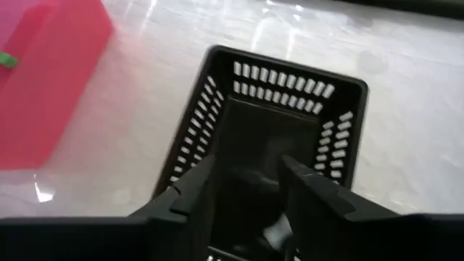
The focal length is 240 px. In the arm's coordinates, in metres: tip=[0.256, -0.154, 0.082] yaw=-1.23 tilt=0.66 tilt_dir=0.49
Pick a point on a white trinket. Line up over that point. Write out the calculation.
White trinket: at (275, 233)
Going straight down, the gripper lands at: (256, 183)
Gap right in the image ≈ 0.013 m
Gap up in the image ≈ -0.039 m
Image right, in the arm's axes = (cos(yaw), sin(yaw)) = (cos(-1.23), sin(-1.23)) = (0.334, -0.942)
Image up, in the arm's axes = (-sin(yaw), cos(yaw)) = (0.942, 0.334)
Move = gap right * image right + gap up * image up = 0.013 * (0.334, -0.942) + (-0.039) * (0.942, 0.334) = (-0.032, -0.025) m
Target = tip + move = (0.256, -0.154) + (-0.032, -0.025) = (0.224, -0.179) m
Length of the move = sqrt((-0.032)^2 + (-0.025)^2) = 0.041 m
Already lined up (within 0.02 m)? 0.041 >= 0.02, so no
